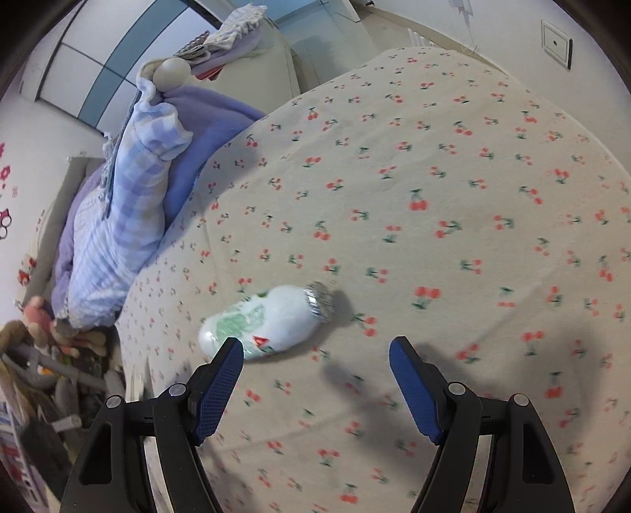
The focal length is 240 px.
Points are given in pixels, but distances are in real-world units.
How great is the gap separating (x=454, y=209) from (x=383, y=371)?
0.379 feet

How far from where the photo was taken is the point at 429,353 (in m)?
0.128

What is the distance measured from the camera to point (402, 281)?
0.484ft

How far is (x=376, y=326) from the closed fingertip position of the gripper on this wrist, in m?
0.041

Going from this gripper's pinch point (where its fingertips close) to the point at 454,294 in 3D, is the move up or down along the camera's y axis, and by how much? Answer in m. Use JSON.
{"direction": "up", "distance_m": 0.026}

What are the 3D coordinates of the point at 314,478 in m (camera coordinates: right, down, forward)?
(-0.002, 0.148, 0.134)

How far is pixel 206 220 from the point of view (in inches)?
10.47

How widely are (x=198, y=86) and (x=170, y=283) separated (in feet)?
0.873

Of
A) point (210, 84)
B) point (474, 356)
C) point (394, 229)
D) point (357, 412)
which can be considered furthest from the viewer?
point (210, 84)

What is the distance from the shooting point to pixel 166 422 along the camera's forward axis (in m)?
0.055

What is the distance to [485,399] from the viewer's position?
67mm

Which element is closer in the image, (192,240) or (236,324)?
(236,324)

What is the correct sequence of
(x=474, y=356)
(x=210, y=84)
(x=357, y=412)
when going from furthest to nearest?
(x=210, y=84) → (x=357, y=412) → (x=474, y=356)

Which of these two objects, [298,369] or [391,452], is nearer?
[391,452]

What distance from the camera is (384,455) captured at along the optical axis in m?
0.121

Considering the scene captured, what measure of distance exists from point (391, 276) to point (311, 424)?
11.5 cm

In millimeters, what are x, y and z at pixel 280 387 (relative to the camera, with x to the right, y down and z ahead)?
(-28, 82, 167)

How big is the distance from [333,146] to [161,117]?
0.193 metres

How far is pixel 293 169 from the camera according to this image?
0.717 feet

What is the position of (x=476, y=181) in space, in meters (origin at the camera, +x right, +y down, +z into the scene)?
(0.112, -0.068, 0.135)

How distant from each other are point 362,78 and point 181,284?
0.331 m

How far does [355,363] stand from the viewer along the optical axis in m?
0.148

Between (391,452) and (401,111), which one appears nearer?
(391,452)

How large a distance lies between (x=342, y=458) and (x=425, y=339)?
0.322 ft

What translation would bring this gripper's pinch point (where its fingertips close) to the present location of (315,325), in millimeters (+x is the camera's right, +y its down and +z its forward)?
(-2, -8, 14)

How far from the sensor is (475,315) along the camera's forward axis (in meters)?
0.120

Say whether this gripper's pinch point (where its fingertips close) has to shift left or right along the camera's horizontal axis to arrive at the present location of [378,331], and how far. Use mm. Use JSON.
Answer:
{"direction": "right", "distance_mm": 37}
